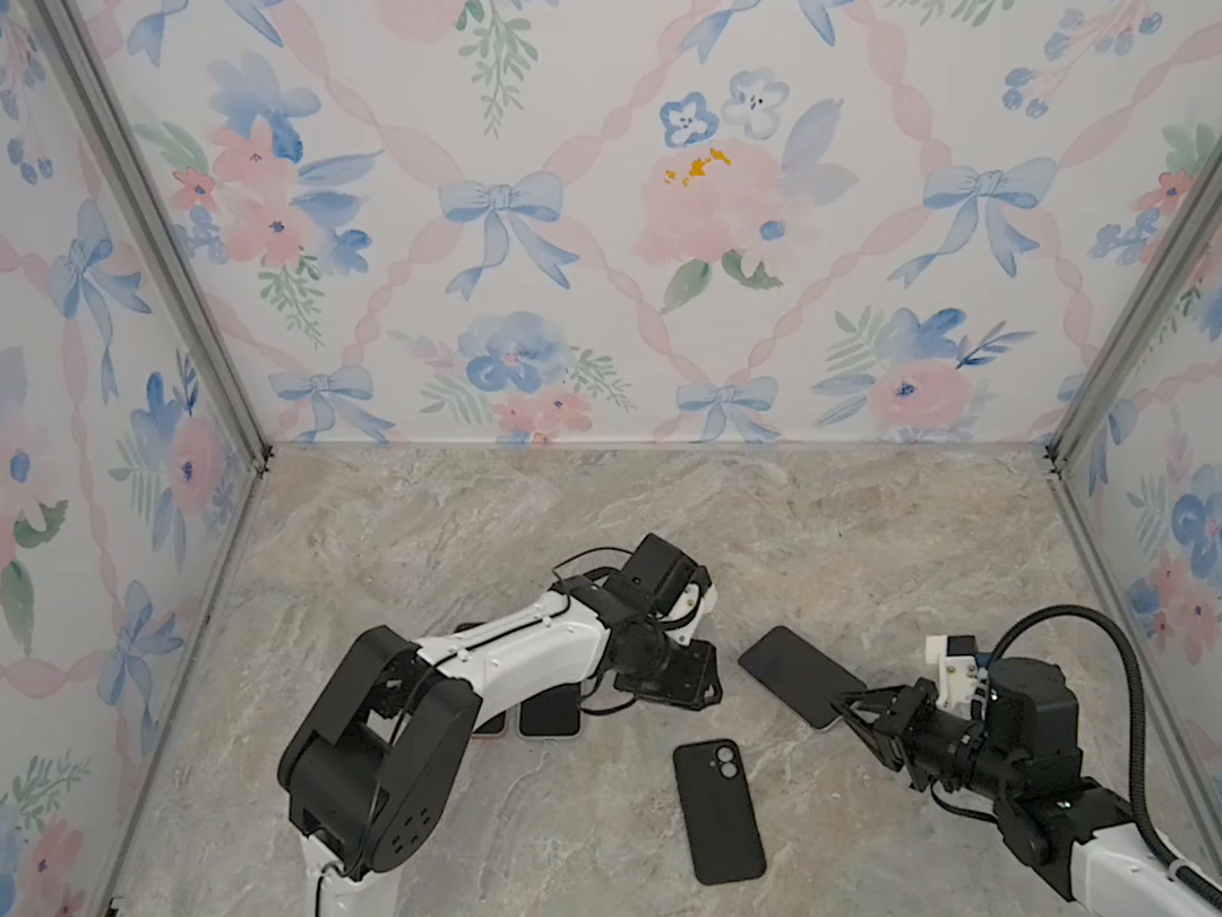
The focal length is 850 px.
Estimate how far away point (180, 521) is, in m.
1.074
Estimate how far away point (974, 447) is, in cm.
125.4
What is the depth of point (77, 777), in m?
0.861
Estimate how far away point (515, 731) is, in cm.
95.1
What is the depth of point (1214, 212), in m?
0.947
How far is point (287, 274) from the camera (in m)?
1.050
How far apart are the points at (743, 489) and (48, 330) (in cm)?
83.6
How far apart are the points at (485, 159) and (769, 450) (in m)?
0.564
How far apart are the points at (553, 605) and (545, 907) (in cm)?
35.4
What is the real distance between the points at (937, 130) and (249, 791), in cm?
103.6
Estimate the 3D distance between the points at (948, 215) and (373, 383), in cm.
77.3
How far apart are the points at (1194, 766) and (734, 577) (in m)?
0.572
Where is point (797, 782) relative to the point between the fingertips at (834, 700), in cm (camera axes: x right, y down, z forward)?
-2.0, 10.5, 7.7
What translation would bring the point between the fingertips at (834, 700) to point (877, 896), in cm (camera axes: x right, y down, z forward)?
4.5, 19.8, 0.5
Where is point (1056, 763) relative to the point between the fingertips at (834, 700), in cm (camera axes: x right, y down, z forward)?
12.6, 1.4, -18.4
